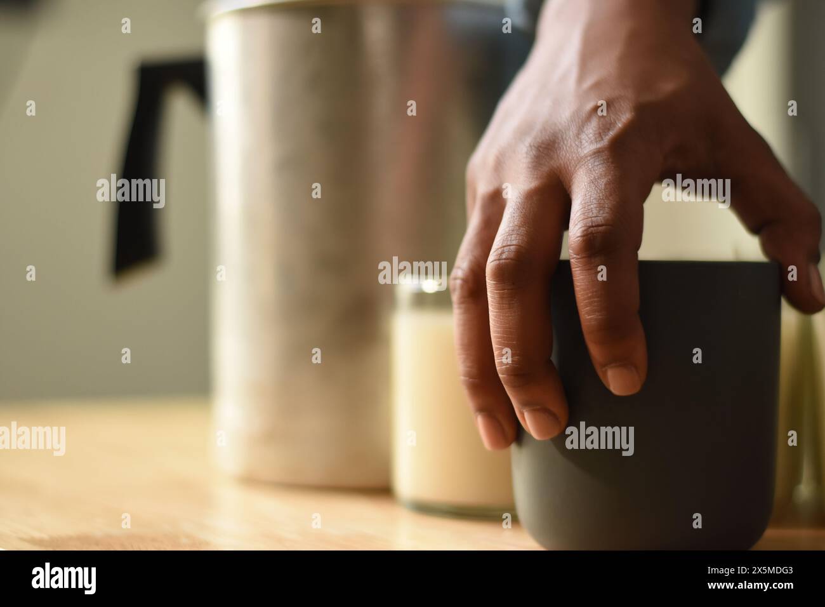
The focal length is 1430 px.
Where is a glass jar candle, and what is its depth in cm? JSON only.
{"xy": [438, 416], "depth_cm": 52.6}
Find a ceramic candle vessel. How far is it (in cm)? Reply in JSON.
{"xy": [666, 425], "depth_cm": 43.0}
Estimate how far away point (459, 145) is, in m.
0.58
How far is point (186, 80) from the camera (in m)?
0.65
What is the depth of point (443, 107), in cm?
57.8
